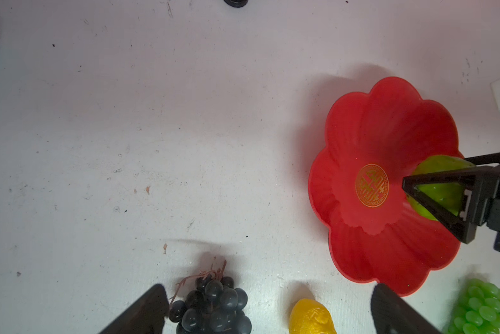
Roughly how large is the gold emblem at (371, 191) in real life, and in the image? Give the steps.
True size ≈ 6.0 cm
Opposite edges: (371, 164), (371, 207)
Size in pixels = 207 - 164 = 43 px
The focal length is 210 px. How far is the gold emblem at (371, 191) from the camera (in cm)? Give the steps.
Distance from the camera = focal length · true size / size in pixels = 210 · 6.0 / 43 = 29.3 cm
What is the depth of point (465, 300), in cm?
34.9
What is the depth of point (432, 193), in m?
0.23
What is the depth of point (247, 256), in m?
0.27
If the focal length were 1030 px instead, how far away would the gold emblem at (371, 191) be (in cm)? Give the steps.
Distance from the camera = focal length · true size / size in pixels = 1030 · 6.0 / 43 = 143.7 cm
